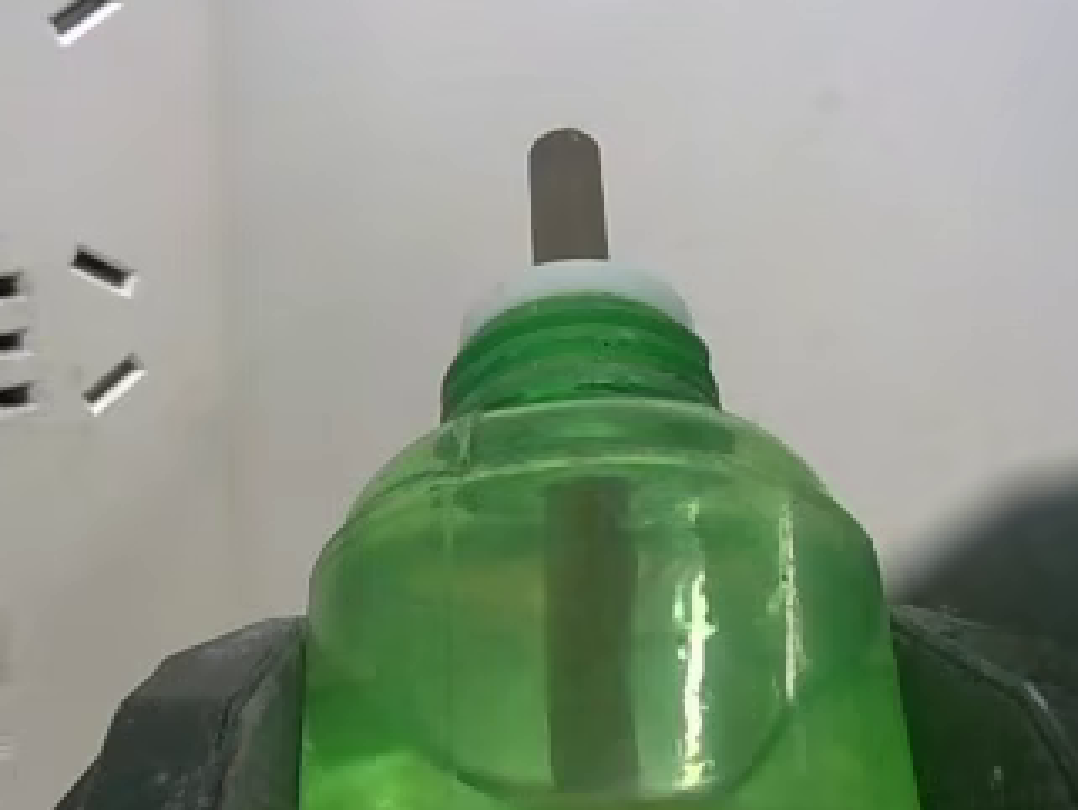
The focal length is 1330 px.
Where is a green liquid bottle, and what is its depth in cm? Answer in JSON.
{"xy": [606, 737], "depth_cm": 8.1}
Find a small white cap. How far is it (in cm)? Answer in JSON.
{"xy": [545, 280], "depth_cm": 10.8}
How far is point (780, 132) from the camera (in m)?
0.318
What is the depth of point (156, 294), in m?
0.172
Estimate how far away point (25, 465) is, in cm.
16.6
